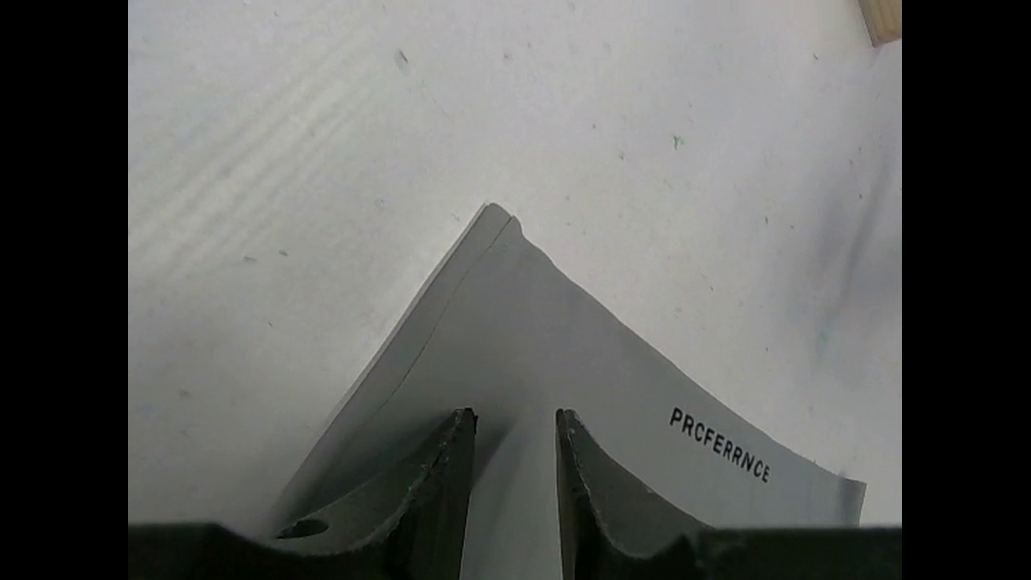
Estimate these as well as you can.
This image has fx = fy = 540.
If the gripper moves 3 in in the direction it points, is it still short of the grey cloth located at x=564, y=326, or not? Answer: no
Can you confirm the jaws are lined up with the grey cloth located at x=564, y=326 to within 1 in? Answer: yes
